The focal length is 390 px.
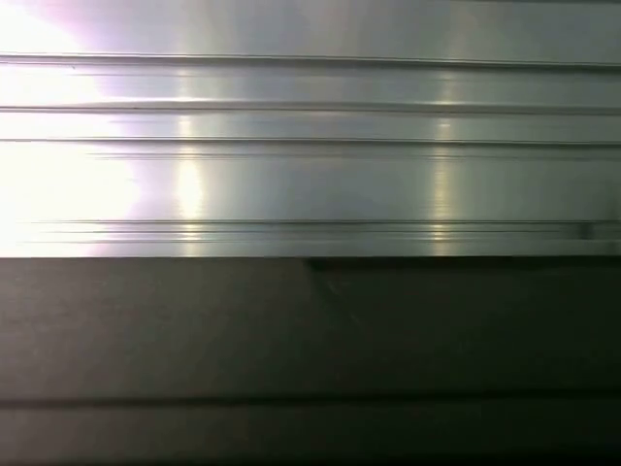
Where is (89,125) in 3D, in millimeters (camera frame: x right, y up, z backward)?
(-123, 64, -214)

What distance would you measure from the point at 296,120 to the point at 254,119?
0.077ft

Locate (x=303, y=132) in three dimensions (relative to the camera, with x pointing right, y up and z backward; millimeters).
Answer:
(-3, 61, -220)

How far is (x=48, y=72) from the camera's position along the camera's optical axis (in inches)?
7.75

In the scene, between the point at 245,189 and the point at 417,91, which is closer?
the point at 417,91

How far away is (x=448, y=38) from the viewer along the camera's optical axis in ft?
0.635

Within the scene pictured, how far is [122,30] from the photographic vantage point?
0.189 meters

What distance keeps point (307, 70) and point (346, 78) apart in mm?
22

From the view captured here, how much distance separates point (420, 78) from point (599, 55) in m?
0.091

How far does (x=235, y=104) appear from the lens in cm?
20.9

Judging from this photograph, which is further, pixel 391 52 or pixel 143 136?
pixel 143 136

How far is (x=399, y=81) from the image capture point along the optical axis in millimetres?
206

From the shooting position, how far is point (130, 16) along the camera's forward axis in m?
0.188

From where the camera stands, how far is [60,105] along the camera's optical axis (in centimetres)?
20.7

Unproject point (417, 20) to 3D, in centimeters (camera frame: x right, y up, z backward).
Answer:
(5.5, 11.0, -19.2)

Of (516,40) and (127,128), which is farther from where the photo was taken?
(127,128)

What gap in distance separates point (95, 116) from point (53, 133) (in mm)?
28

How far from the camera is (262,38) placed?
0.191 meters

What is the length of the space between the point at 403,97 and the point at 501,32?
0.056 metres

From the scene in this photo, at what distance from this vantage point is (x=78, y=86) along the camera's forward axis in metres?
0.202

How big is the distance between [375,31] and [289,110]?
5.9 cm
